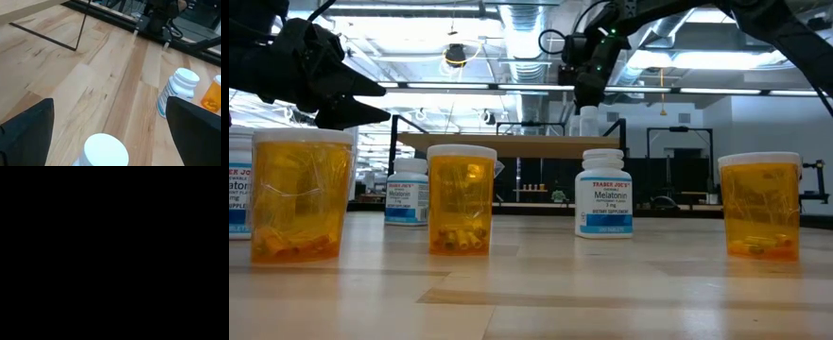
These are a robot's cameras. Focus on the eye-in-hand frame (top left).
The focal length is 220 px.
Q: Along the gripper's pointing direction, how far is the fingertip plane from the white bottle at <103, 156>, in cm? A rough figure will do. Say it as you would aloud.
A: Four centimetres
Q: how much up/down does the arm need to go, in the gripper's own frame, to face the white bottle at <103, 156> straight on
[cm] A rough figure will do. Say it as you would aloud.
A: Down: seven centimetres
